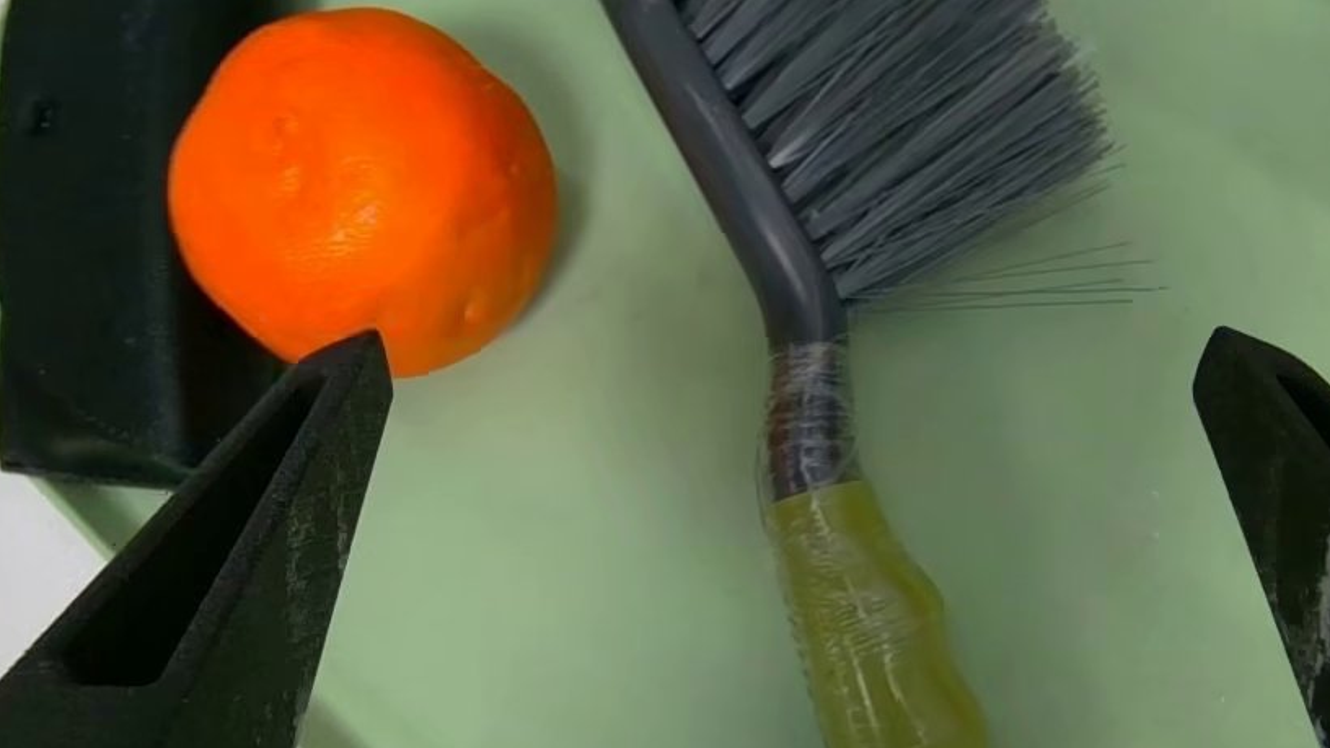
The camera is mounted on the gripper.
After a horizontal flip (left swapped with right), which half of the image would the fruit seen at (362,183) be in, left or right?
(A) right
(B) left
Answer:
A
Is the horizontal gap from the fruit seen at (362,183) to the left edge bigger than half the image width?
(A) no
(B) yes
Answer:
A
